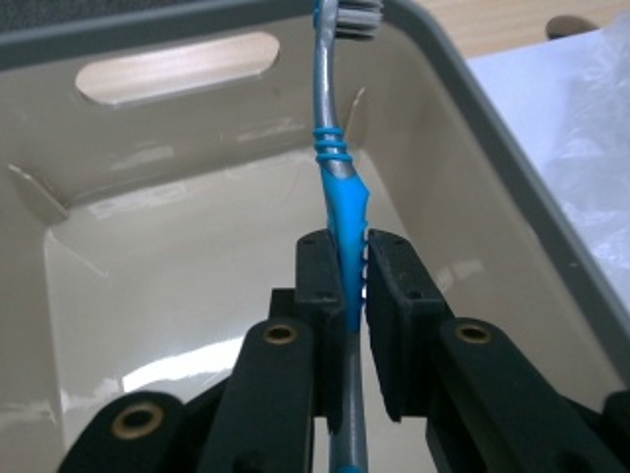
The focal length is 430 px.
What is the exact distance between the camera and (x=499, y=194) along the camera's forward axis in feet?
0.490

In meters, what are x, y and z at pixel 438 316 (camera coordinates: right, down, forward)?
(0.022, 0.014, 0.075)

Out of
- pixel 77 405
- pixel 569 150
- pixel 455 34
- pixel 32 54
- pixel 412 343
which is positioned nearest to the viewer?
pixel 412 343

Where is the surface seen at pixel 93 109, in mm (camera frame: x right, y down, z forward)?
(-92, -53, 177)

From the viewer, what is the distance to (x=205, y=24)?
161 millimetres

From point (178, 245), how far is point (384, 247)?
0.459 ft

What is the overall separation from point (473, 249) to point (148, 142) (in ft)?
0.501

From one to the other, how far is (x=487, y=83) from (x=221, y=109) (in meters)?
0.175

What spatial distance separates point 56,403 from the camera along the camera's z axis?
0.174m

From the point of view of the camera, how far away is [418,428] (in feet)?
0.594

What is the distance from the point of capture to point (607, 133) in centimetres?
24.8

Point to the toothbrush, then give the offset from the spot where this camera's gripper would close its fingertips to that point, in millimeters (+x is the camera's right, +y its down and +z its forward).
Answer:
(339, 186), offset (-4, -18, -21)

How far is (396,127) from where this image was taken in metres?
0.202

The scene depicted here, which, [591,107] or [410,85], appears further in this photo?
[591,107]

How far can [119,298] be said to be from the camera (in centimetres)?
19.6

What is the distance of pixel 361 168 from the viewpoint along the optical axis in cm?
23.5

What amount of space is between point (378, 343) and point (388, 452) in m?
0.114

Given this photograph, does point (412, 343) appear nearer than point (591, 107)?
Yes
